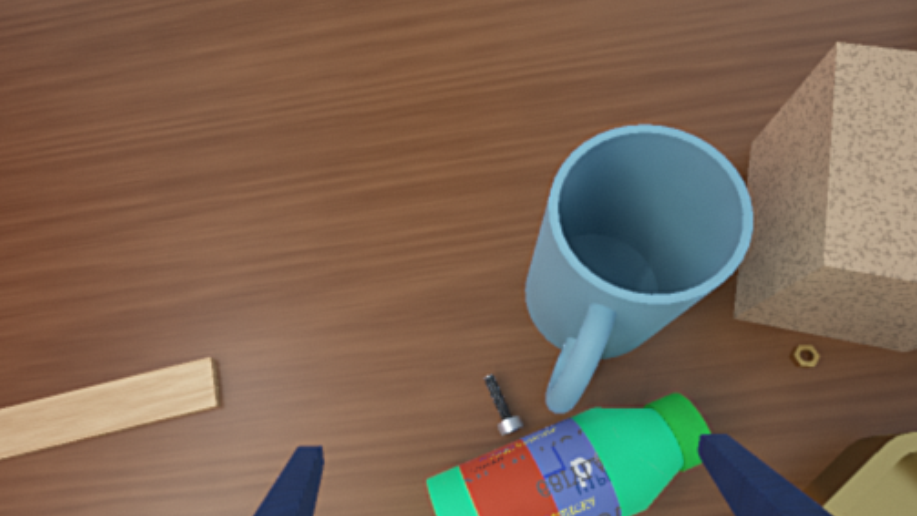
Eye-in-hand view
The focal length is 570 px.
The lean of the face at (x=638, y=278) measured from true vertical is 90 degrees.
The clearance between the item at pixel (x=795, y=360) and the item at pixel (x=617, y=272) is 0.060 meters.
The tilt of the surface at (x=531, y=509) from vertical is 81 degrees.
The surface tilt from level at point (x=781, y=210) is 90 degrees.
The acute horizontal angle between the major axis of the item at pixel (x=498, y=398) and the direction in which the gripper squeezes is 70 degrees.
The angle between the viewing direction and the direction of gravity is 21 degrees.
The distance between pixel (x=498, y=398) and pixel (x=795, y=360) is 0.138 meters.
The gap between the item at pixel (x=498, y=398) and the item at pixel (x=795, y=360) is 0.129 meters.
